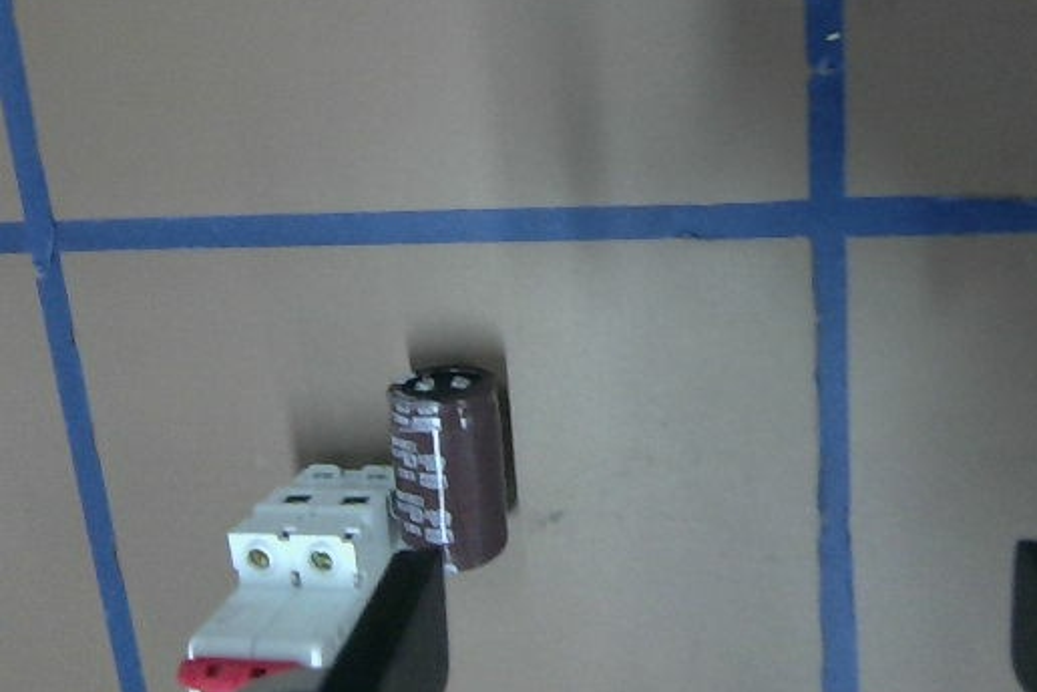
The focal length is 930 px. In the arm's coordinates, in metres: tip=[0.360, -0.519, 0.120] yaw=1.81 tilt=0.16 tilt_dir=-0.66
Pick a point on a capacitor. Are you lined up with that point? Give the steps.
Capacitor: at (445, 411)
Going straight down, the gripper lands at: (740, 347)
Offset right in the picture ≈ -0.084 m
Offset up in the picture ≈ -0.015 m
Picture right, in the arm's axes = (cos(yaw), sin(yaw)) = (cos(1.81), sin(1.81)) = (-0.237, 0.972)
Picture up, in the arm's axes = (-sin(yaw), cos(yaw)) = (-0.972, -0.237)
Move = offset right * picture right + offset up * picture up = -0.084 * (-0.237, 0.972) + (-0.015) * (-0.972, -0.237) = (0.034, -0.078) m
Goal = tip + move = (0.360, -0.519) + (0.034, -0.078) = (0.394, -0.597) m
Length of the move = sqrt(0.034^2 + (-0.078)^2) = 0.085 m
Lined up (within 0.02 m)? 0.085 >= 0.02, so no
